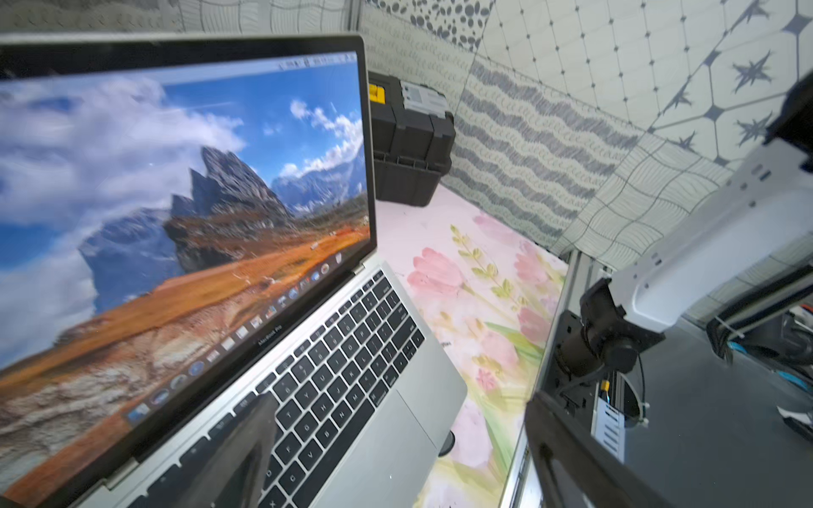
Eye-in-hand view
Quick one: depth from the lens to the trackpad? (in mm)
The depth is 280 mm.
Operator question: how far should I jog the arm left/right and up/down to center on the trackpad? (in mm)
19 mm to the left and 224 mm down, roughly.
